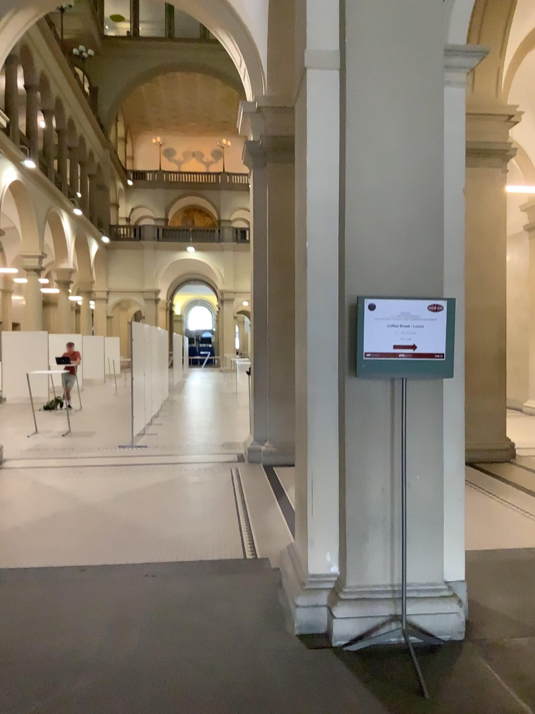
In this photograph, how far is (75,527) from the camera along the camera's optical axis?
4691 millimetres

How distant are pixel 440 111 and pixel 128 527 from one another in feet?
12.1

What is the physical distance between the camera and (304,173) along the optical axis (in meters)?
3.39

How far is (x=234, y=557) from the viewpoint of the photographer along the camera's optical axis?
14.2 ft

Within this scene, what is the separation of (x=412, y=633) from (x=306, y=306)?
182 centimetres

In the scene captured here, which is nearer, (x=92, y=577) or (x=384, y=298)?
(x=384, y=298)

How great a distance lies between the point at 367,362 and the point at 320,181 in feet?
3.52

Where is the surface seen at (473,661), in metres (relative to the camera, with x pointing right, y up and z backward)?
(1.02, -1.54, -2.95)

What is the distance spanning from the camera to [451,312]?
3.08 m

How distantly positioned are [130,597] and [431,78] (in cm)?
350

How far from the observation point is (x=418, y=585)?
3.24 m

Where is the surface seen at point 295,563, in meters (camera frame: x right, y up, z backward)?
(0.17, -1.24, -3.45)

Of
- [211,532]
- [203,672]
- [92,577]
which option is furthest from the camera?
[211,532]

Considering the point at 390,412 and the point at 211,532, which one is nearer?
the point at 390,412

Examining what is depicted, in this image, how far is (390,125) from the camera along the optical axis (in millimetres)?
3223

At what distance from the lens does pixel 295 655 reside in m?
3.01

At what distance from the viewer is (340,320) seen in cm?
324

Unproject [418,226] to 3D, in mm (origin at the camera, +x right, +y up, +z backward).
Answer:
(827, 672, -3258)

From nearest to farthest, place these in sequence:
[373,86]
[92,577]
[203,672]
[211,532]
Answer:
[203,672]
[373,86]
[92,577]
[211,532]

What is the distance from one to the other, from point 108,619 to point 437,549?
1.90 meters

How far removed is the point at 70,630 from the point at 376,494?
1830 millimetres

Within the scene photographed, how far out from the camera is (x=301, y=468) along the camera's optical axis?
340cm
